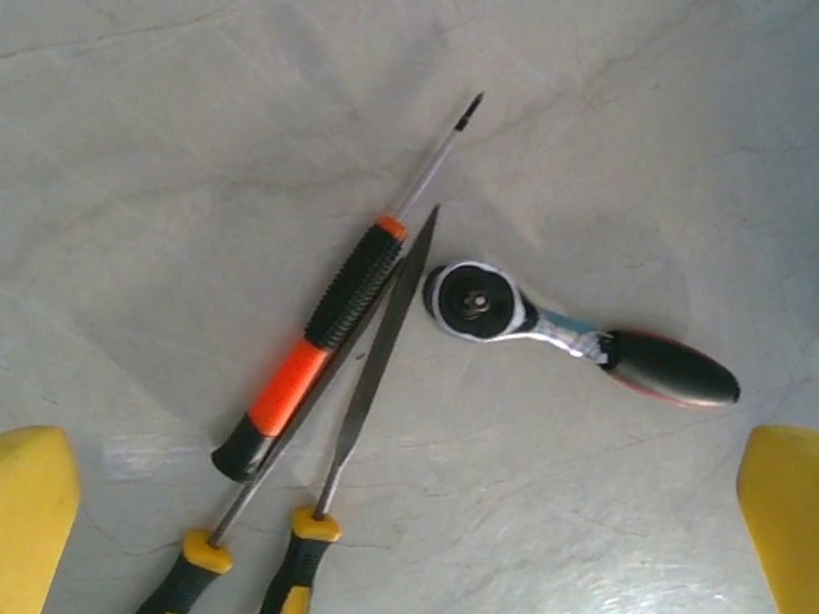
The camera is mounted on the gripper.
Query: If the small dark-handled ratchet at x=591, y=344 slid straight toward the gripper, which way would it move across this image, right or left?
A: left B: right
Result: A
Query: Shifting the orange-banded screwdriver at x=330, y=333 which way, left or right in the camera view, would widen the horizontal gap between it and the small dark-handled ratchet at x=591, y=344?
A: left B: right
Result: A
